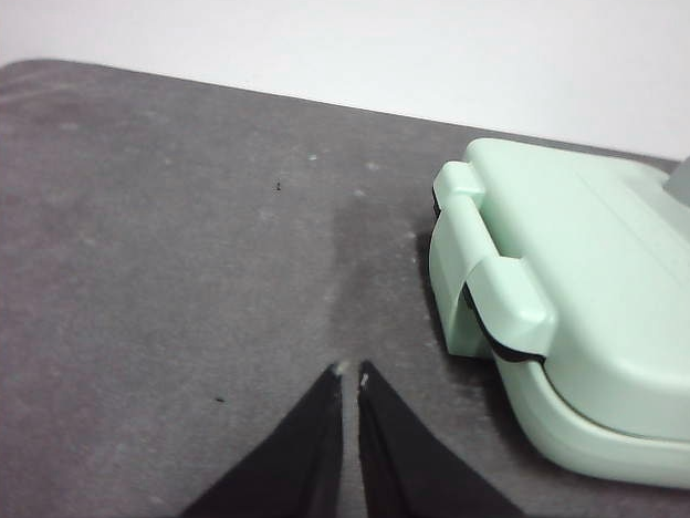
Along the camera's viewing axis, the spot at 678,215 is 31.8 cm out.
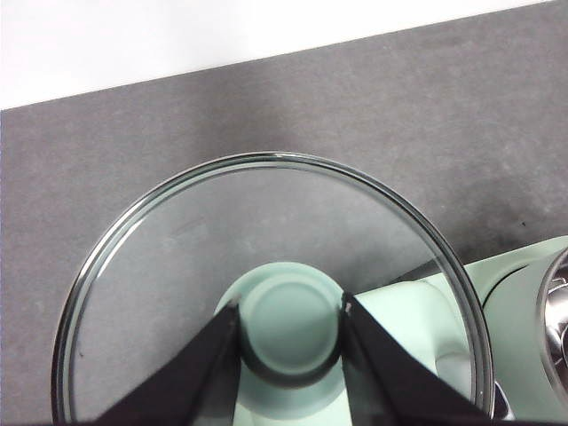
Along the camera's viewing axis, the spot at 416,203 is 43.8 cm out.
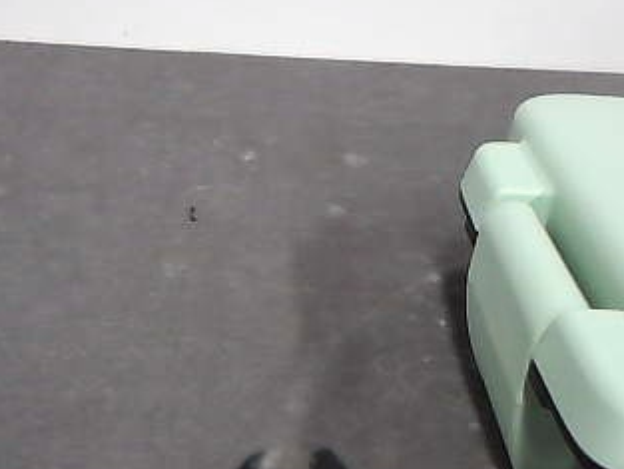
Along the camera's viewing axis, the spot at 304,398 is 34.2 cm out.
